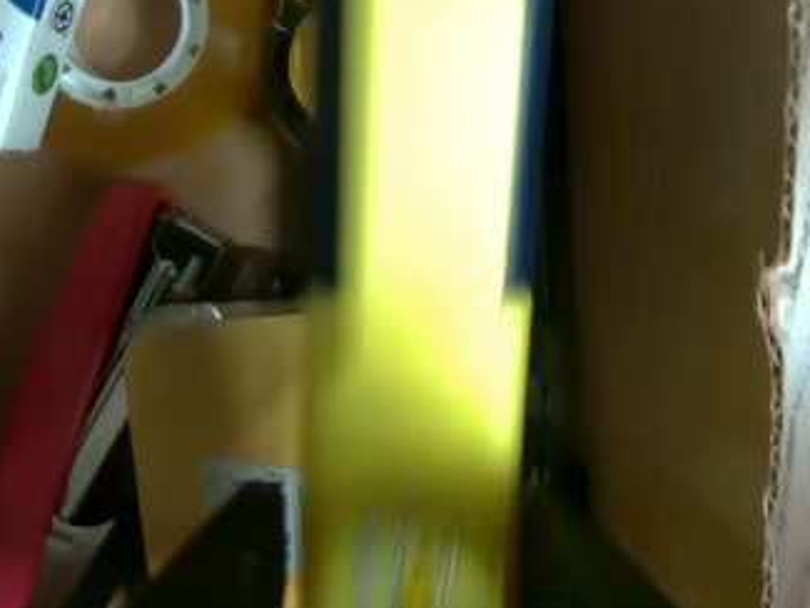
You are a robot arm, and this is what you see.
On the wrist cam picture, the yellow block near (417, 287) is away from where the fingers aim, vertically, by 0.03 m up.
From the viewpoint of this photo, the yellow block near (417, 287) is 0.08 m away.
